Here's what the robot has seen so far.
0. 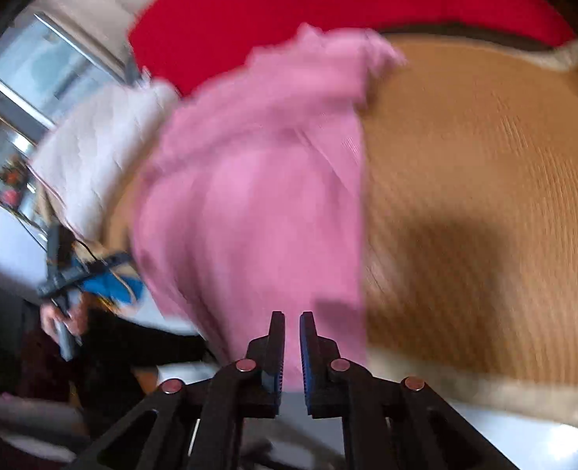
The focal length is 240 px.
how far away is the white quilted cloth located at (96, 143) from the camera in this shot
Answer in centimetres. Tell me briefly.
Looks like 62.9 cm.
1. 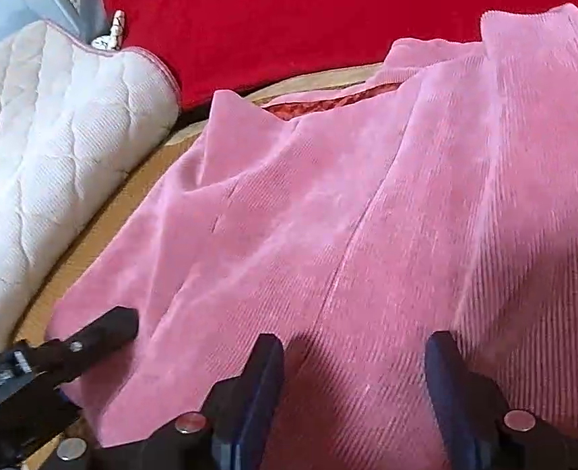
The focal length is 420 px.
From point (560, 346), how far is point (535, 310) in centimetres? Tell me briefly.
approx 1.3 cm
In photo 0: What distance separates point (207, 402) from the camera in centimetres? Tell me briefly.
Looks like 5.8 cm.
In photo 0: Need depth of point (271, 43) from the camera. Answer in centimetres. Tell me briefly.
Close to 45.6 cm.
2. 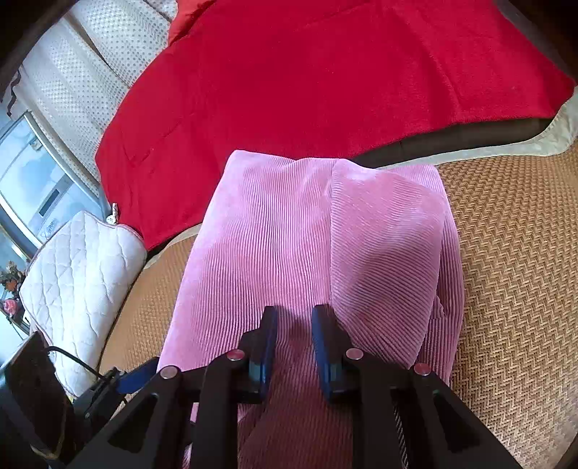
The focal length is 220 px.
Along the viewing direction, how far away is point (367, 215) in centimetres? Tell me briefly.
Maybe 13.2 cm.
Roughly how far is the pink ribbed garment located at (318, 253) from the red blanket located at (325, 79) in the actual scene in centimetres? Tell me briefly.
33.4 cm or so.
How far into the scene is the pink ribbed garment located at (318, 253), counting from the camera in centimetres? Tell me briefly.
Depth: 13.9 cm.
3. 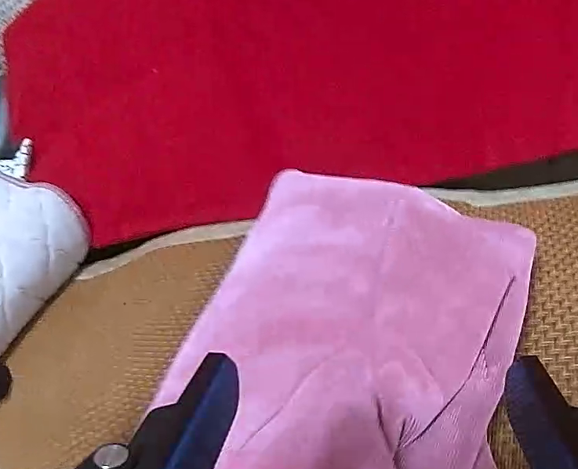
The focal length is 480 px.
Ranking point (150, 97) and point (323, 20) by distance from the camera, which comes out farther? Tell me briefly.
Farther: point (150, 97)
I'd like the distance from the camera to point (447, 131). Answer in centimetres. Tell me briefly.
It's about 56.3 cm away.
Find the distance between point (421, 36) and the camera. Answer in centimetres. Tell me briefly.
Depth: 56.4 cm.
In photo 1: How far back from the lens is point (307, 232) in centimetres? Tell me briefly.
Roughly 15.6 cm.
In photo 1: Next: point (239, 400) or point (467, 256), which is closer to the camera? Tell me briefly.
The closer one is point (239, 400).
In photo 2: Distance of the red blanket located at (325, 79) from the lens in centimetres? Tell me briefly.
I'd say 29.4 cm.
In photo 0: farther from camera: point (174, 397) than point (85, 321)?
nope
